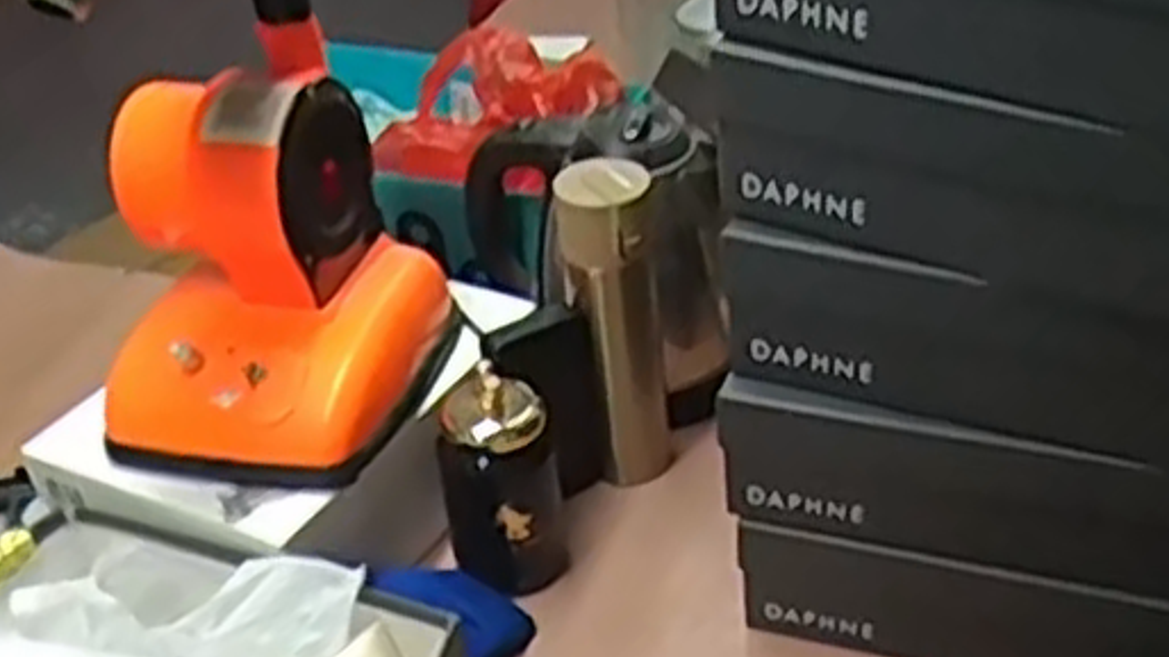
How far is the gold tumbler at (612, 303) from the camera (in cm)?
99.7
